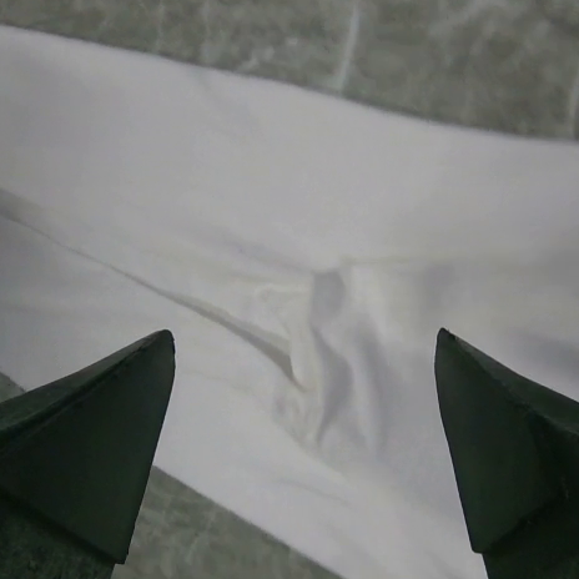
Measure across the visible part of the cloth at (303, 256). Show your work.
Physical size ≈ 24.5 cm
Endpoints: (251, 521), (334, 99)
Size in the image = √((334 - 251)² + (521 - 99)²) = 430 px
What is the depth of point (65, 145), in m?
0.32
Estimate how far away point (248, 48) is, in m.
0.27
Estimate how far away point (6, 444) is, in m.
0.07
